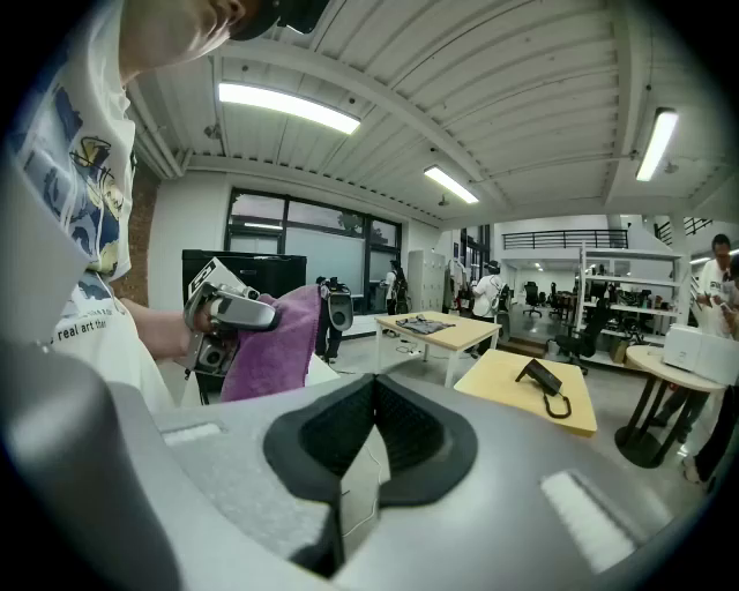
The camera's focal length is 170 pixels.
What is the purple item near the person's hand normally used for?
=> It is normally used for wiping or drying things.
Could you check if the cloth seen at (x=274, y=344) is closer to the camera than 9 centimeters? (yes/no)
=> no
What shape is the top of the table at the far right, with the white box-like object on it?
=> Round
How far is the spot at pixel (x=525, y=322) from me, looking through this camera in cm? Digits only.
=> 328
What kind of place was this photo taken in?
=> A large indoor workshop or office
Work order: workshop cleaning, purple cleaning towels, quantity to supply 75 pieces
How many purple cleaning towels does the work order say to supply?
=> 75 pieces
